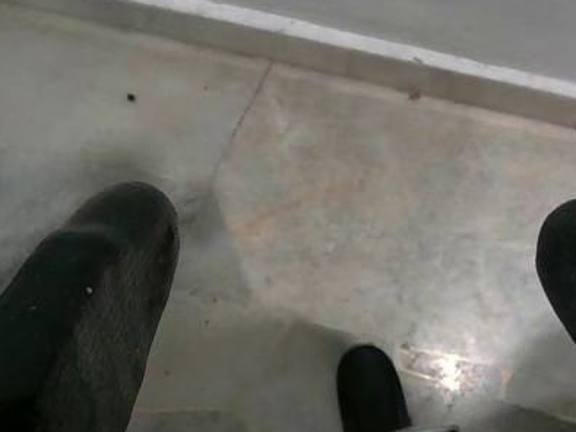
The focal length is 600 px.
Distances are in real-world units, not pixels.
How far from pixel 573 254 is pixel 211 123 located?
2.117ft

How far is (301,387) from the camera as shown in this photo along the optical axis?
2.173 ft

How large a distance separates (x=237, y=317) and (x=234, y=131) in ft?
0.702

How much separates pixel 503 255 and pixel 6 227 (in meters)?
0.572

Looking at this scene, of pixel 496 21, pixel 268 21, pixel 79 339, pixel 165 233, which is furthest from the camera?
pixel 268 21

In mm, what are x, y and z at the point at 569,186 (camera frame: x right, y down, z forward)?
(324, -33, 670)

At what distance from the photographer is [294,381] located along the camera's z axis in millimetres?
664

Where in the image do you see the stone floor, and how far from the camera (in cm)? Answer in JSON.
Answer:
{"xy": [402, 214], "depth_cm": 68.0}

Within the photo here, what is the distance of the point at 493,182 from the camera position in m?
0.676

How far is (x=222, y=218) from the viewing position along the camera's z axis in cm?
69.5

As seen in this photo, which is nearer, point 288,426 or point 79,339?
point 79,339

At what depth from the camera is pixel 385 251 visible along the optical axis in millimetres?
677

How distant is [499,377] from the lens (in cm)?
65.0

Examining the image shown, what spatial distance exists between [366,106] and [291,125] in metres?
0.091

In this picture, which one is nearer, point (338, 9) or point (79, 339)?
point (79, 339)

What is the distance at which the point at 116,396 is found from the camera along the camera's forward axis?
3.15 inches

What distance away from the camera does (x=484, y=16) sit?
51.6 centimetres

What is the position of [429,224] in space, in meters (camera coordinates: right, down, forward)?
(0.161, 0.010, 0.676)
